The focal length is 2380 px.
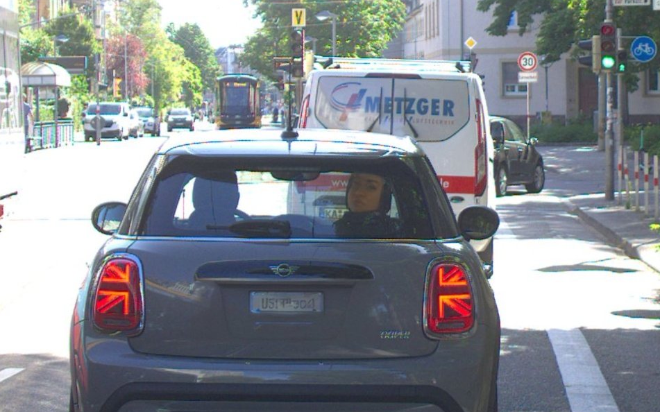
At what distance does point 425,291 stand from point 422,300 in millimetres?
46

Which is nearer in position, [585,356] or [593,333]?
[585,356]

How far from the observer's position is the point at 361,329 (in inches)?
355

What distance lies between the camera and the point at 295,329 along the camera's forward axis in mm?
9019

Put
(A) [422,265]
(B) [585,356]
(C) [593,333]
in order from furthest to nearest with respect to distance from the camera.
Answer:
(C) [593,333] > (B) [585,356] > (A) [422,265]

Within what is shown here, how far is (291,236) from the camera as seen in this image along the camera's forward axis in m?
9.02

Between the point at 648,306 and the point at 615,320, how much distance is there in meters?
1.50

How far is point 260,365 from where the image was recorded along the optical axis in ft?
29.3

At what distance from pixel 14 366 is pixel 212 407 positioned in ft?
18.3

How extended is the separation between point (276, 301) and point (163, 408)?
58cm

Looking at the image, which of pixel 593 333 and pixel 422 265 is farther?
pixel 593 333

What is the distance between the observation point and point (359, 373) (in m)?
8.89

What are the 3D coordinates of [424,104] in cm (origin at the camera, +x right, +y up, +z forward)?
(86, 92, 2153)

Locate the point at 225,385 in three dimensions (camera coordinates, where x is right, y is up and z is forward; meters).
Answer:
(-0.39, -0.66, 8.84)

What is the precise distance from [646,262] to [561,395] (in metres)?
13.0

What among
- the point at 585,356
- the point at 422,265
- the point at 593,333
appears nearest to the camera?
the point at 422,265

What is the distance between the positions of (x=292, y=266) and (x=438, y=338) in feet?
2.29

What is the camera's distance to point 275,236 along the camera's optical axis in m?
9.01

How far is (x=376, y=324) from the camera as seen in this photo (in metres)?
8.97

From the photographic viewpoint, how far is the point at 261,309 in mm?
8968

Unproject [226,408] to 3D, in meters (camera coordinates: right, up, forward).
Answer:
(-0.39, -0.75, 8.91)

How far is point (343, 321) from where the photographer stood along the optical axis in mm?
9019
